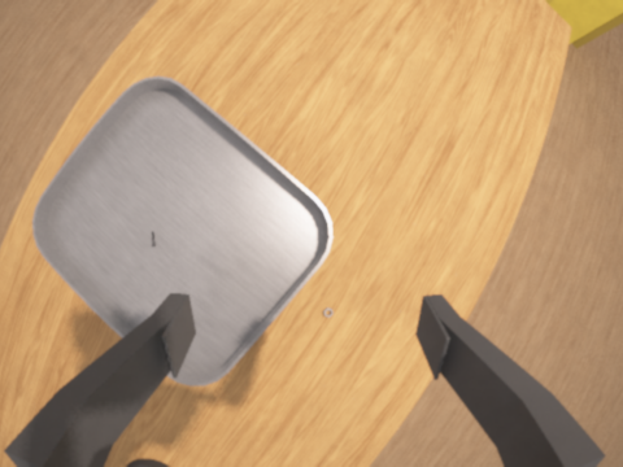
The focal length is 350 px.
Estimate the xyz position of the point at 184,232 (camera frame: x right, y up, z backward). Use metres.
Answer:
(-0.139, 0.001, -0.365)

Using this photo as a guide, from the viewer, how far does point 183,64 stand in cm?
36.9

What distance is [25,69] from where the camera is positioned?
89.2 centimetres

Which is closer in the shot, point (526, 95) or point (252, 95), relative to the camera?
point (252, 95)

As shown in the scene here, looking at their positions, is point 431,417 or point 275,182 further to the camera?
point 431,417

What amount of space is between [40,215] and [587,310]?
1879 millimetres

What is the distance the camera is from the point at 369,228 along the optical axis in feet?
1.31

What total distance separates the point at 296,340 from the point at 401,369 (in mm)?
140

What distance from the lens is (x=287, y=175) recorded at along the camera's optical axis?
0.35 m

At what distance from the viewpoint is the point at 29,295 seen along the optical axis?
13.17 inches

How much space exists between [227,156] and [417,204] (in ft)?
0.76

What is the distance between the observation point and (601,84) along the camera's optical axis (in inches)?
50.73

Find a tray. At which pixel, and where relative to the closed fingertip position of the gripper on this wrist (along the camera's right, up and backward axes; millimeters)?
(195, 218), offset (-125, 55, -210)

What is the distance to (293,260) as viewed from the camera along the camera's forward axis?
383 millimetres

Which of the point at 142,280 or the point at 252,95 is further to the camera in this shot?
the point at 252,95

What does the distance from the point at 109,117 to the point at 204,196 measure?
0.490 ft

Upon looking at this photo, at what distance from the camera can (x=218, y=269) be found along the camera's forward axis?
370mm

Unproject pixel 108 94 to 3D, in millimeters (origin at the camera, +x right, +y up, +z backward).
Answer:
(-250, 173, -354)
